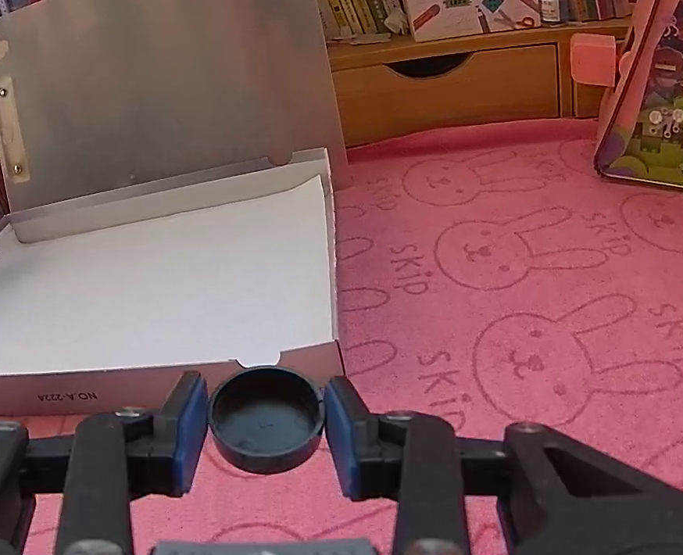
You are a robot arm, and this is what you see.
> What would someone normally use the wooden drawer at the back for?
It is normally used for storing small belongings.
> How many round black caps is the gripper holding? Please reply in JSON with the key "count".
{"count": 1}
> How far from the camera would you say the round black cap at <266, 417> is? Give it in centimetres. Roughly is fine. Digits only.
14
> Quick one: depth of pixel <649, 212>? Give it in centimetres. Roughly is fine. Digits only.
37
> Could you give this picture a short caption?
Gripper holding a round black cap by an open box
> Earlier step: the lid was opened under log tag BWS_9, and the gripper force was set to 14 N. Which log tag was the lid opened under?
BWS_9
